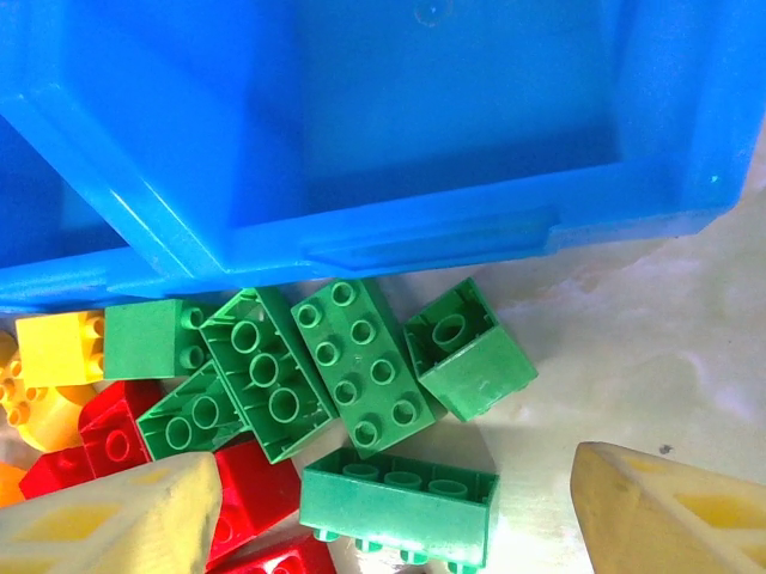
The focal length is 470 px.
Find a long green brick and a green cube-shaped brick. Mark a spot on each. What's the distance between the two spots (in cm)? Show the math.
Long green brick: at (401, 504), depth: about 14.7 cm
Green cube-shaped brick: at (469, 352), depth: about 14.7 cm
Gap in the image plane: about 5.3 cm
Depth gap = 14.7 - 14.7 = 0.0 cm
Straight-line distance = sqrt(gap in the image plane^2 + depth gap^2) = sqrt(5.3^2 + 0.0^2) = 5.3 cm
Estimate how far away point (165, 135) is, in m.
0.133
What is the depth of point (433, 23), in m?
0.194
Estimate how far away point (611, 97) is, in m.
0.166
